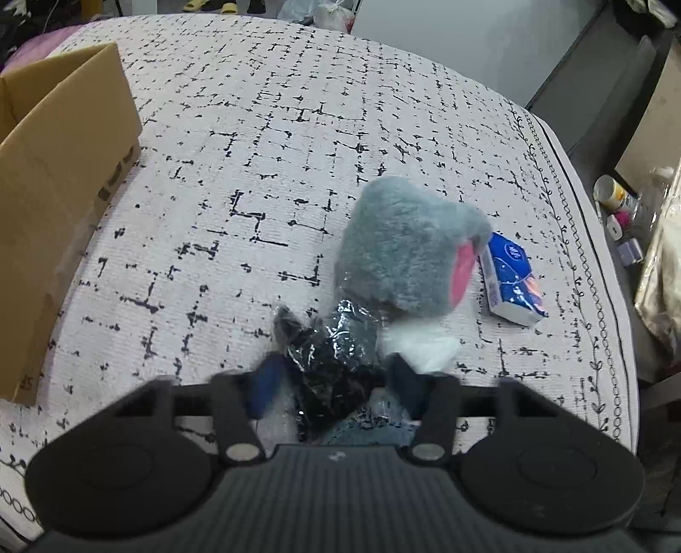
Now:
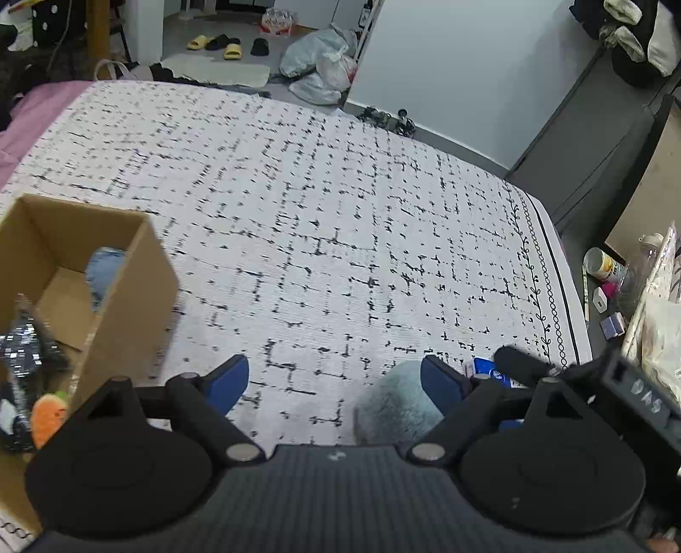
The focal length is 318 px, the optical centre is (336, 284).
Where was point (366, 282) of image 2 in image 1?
[354, 147]
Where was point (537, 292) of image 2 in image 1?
[549, 192]
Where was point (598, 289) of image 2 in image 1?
[611, 217]
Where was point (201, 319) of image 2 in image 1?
[162, 172]
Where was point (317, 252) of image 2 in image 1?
[299, 119]
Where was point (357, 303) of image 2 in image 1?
[343, 164]
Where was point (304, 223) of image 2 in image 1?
[286, 98]
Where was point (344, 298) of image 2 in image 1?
[328, 158]
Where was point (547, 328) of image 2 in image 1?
[563, 228]
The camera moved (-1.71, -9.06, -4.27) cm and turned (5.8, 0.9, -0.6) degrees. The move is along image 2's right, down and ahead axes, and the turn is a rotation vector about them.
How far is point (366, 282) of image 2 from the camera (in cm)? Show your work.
Match in image 1: (354, 147)
Lens distortion: too large to triangulate
Depth ≈ 31.1 cm
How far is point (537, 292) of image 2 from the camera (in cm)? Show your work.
Match in image 1: (549, 192)
Lens distortion: too large to triangulate
Depth ≈ 38.0 cm
